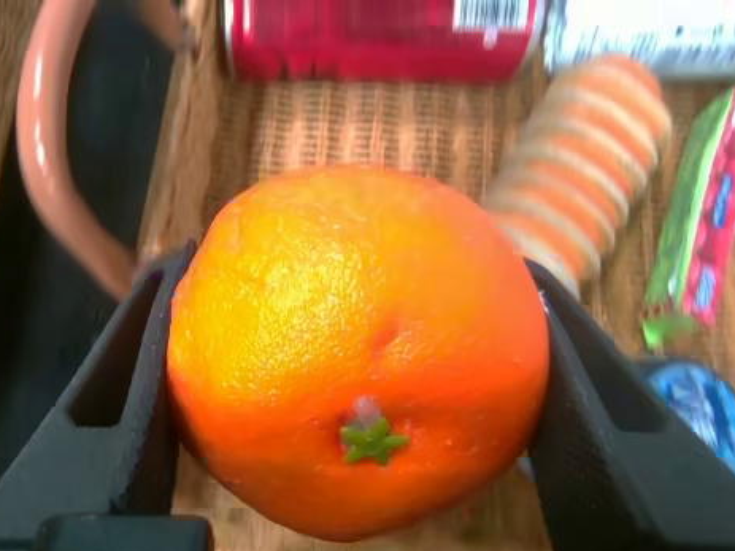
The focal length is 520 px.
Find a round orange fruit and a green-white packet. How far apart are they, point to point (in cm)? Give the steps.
Round orange fruit: at (357, 351), depth ≈ 7.9 cm
Green-white packet: at (699, 191), depth ≈ 24.5 cm
Offset in the image plane ≈ 18.9 cm
Depth offset = 24.5 - 7.9 = 16.6 cm
Straight-line distance = √(offset in the image plane² + depth offset²) = √(18.9² + 16.6²) = 25.2 cm
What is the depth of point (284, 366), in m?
0.080
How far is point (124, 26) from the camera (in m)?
0.292
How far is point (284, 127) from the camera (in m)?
0.278
